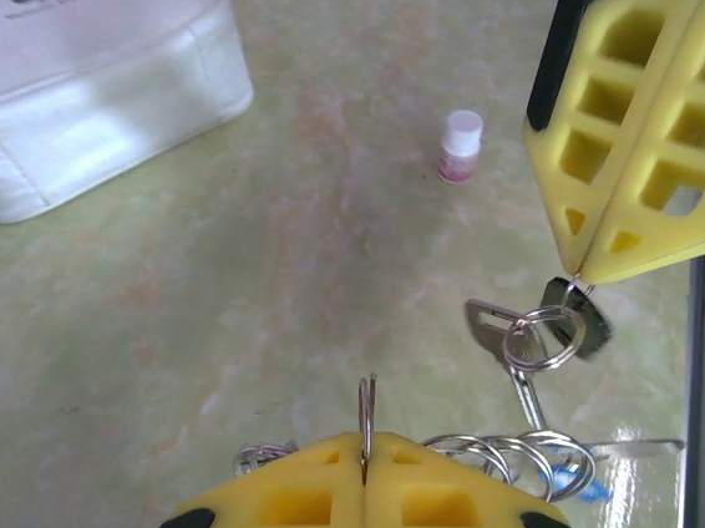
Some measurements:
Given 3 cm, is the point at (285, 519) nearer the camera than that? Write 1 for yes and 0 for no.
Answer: 0
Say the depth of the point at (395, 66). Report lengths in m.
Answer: 0.483 m
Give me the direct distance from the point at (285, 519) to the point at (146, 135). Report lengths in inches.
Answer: 15.2 in
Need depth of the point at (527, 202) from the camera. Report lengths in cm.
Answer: 37.1 cm
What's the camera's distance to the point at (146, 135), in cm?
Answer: 39.7 cm
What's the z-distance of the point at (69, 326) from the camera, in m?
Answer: 0.324 m
